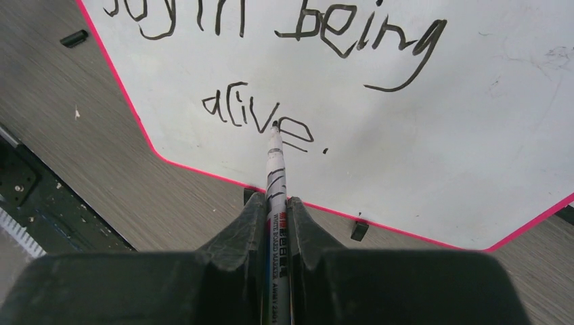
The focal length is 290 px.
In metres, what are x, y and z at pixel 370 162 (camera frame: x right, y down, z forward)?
(0.079, -0.004, 0.265)

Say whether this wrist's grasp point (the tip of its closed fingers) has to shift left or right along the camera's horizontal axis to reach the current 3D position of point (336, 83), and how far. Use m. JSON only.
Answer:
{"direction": "right", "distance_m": 0.042}

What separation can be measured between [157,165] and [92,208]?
13.3 centimetres

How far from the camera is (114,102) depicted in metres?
0.437

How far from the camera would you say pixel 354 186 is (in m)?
0.301

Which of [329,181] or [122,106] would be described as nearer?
[329,181]

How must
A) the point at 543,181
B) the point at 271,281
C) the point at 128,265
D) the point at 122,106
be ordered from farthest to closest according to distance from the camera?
the point at 122,106 > the point at 543,181 > the point at 271,281 > the point at 128,265

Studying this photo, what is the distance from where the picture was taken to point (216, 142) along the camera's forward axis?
1.063 feet

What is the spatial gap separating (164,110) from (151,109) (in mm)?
19

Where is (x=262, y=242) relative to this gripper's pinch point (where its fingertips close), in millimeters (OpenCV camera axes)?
(-5, 10, -40)

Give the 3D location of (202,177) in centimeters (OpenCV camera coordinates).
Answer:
(-11.4, 1.5, 41.2)

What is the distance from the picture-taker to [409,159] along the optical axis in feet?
0.806

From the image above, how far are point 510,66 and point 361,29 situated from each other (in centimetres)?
8.7

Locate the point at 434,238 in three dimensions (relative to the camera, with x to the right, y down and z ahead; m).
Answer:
(0.168, 0.081, 0.325)

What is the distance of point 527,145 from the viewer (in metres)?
0.199

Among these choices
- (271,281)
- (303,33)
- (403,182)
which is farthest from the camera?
(403,182)

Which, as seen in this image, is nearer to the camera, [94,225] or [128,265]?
[128,265]

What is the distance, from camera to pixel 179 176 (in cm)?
41.9

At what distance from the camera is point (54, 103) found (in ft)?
1.499

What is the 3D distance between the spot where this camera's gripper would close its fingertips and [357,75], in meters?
0.110

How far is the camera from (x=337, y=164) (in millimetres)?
283

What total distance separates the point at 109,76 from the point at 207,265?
0.493 metres

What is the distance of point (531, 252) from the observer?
33.3cm

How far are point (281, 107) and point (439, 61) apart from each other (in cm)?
12.3

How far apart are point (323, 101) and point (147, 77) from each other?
17.3cm

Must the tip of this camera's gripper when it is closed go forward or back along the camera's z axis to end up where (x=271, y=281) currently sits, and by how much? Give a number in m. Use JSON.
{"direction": "back", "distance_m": 0.046}

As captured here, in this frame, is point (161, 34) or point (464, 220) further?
point (464, 220)
